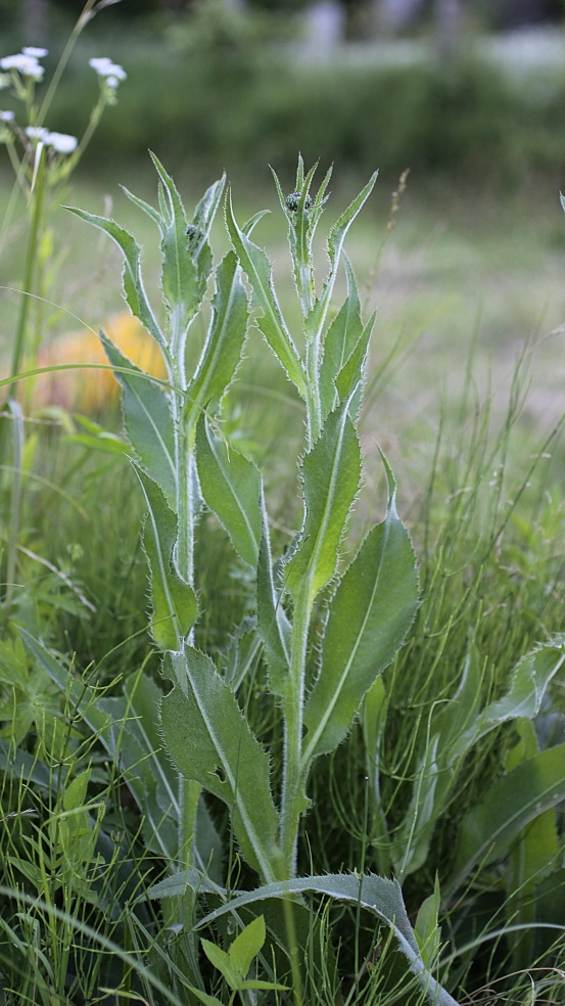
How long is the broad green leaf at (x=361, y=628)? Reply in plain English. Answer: The maximum extent of the broad green leaf at (x=361, y=628) is roughly 18.0 centimetres.
